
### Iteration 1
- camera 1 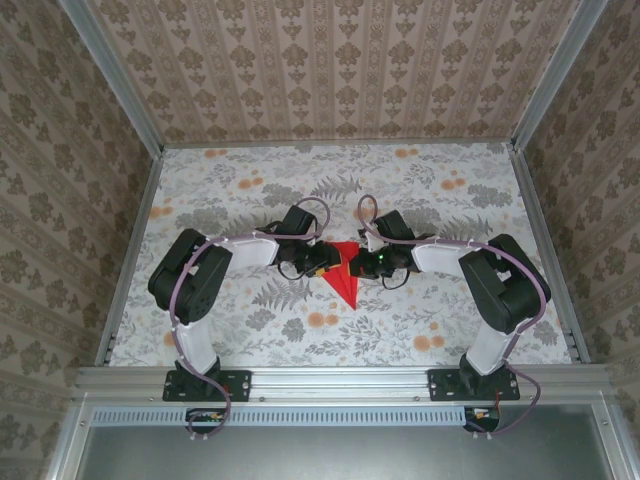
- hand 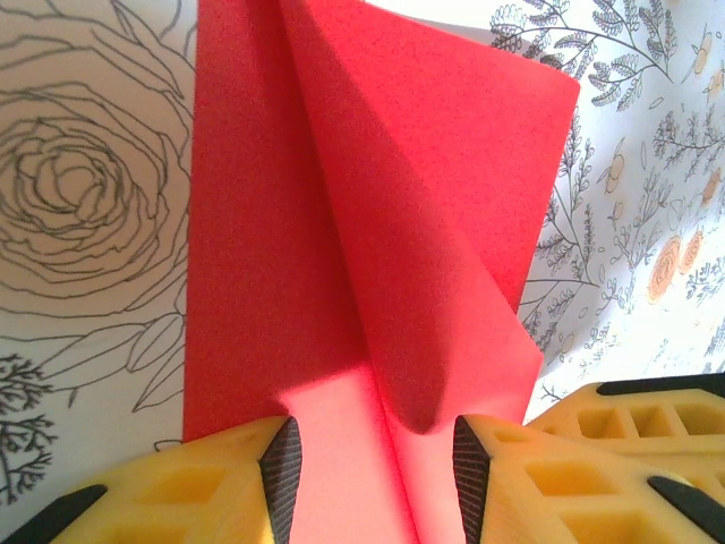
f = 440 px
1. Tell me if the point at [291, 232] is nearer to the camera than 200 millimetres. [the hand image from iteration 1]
yes

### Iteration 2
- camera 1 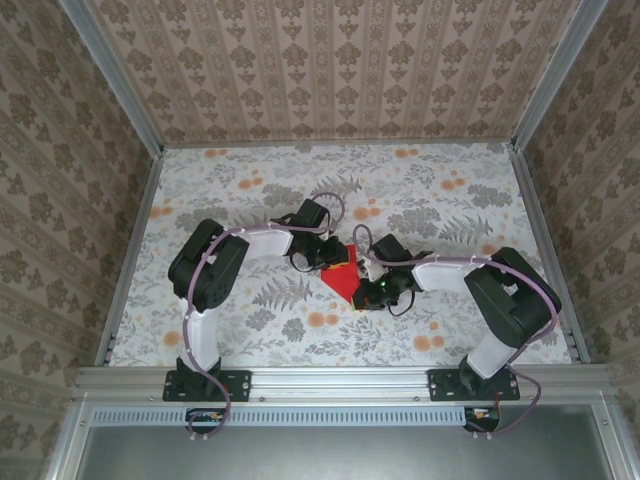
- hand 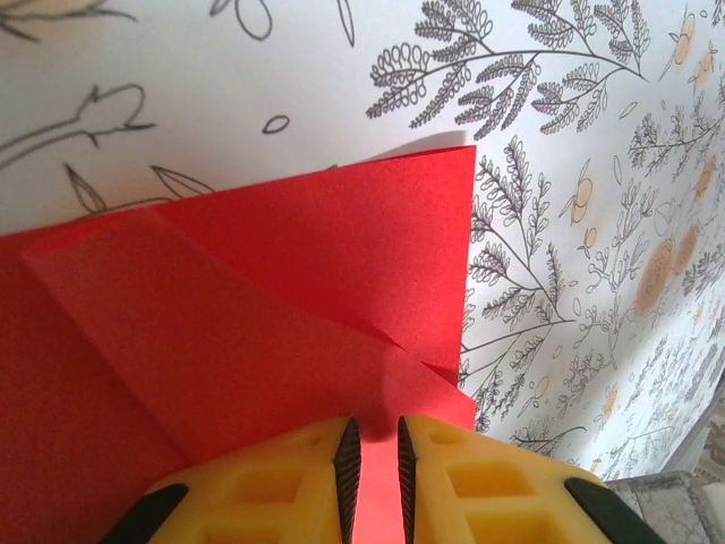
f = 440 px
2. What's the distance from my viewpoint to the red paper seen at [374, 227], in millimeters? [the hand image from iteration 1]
85 millimetres
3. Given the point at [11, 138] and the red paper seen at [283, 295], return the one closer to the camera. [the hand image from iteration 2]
the point at [11, 138]
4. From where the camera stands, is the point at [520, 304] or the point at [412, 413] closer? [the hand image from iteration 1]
the point at [412, 413]
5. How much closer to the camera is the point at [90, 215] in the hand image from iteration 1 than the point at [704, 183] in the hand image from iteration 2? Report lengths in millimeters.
154 millimetres
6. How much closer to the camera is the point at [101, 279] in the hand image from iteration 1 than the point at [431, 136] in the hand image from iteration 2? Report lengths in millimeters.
21 millimetres
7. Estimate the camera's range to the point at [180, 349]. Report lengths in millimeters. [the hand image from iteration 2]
62 millimetres
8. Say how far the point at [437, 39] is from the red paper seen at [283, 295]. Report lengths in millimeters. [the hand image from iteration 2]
52 millimetres
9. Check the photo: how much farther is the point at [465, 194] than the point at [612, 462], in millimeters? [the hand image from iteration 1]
37 millimetres
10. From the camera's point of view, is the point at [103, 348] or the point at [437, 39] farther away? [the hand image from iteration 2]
the point at [437, 39]
